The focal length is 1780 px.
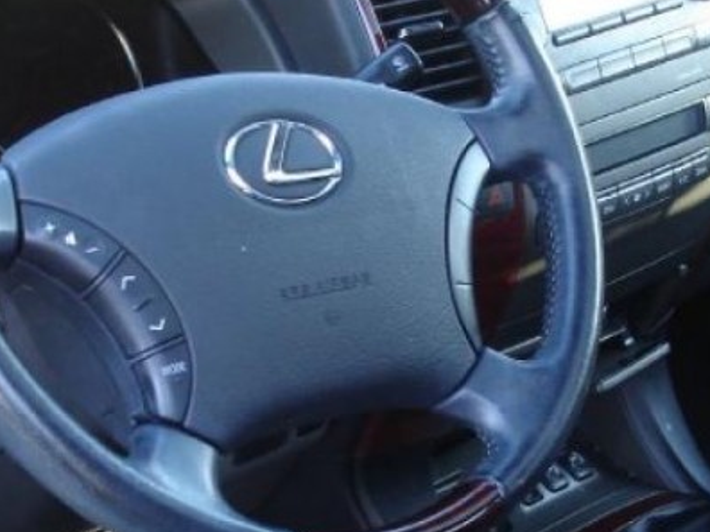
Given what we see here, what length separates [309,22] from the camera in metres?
1.74

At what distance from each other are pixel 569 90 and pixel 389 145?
567 mm

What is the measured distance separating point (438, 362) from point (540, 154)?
216 mm

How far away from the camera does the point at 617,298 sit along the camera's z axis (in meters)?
2.21

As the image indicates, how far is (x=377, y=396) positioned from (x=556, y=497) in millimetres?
919

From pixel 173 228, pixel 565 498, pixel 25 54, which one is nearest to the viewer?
pixel 173 228

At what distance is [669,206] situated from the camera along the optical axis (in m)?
2.12

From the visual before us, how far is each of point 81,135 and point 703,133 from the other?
100 centimetres

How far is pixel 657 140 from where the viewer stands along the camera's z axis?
6.70 feet

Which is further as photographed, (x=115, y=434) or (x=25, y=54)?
(x=25, y=54)

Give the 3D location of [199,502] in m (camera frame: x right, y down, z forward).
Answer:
(-0.11, 0.16, 1.20)

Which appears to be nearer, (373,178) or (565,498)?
(373,178)

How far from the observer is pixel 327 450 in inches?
76.8

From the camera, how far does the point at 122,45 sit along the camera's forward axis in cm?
181

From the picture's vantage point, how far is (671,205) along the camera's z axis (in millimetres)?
2121

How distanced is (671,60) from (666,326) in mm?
562

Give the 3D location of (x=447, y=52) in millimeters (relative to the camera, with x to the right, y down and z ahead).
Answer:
(93, -214, 1811)

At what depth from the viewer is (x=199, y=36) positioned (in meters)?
1.80

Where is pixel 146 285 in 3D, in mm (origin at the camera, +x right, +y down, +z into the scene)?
(-149, 14, 1281)

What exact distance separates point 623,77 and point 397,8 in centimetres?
33

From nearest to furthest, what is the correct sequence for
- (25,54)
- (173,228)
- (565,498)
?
(173,228)
(25,54)
(565,498)

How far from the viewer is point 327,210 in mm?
1362
